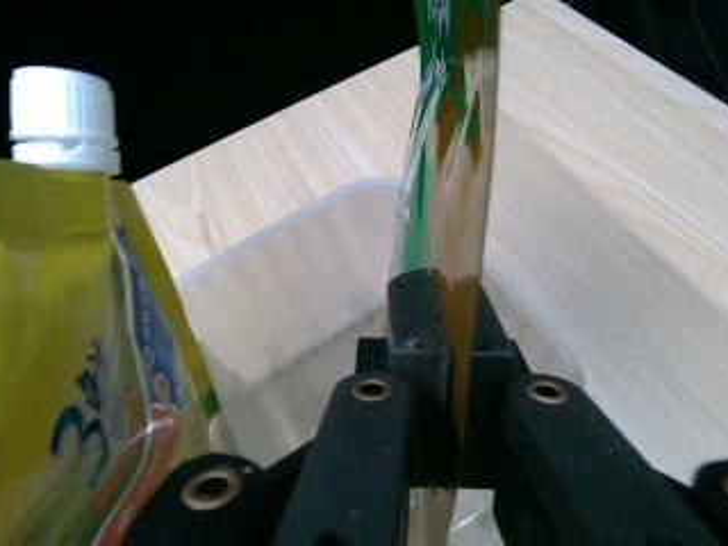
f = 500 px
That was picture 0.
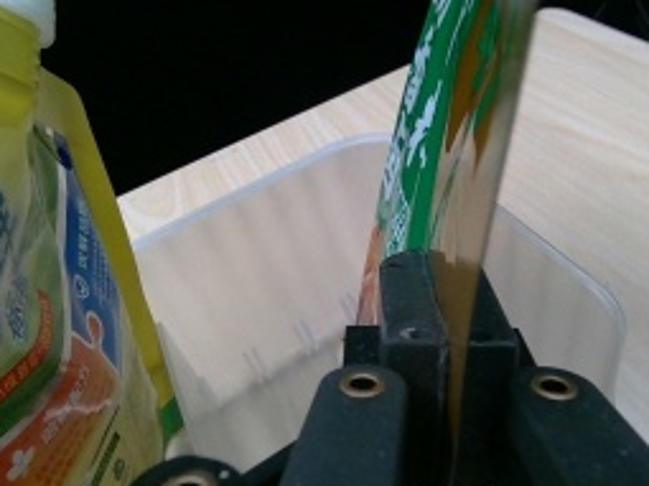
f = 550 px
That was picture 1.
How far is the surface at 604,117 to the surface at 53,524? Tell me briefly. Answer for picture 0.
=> My estimate is 14.5 inches.
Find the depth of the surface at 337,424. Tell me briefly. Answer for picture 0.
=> The camera is 2.6 inches from the surface at 337,424.
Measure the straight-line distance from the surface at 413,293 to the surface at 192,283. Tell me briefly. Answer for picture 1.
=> 5.7 inches
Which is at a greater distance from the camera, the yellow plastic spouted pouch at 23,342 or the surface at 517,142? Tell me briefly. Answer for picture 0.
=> The surface at 517,142.
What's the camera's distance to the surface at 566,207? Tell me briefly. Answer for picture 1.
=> The camera is 11.4 inches from the surface at 566,207.
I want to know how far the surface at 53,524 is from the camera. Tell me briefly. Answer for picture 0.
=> 4.0 inches from the camera.
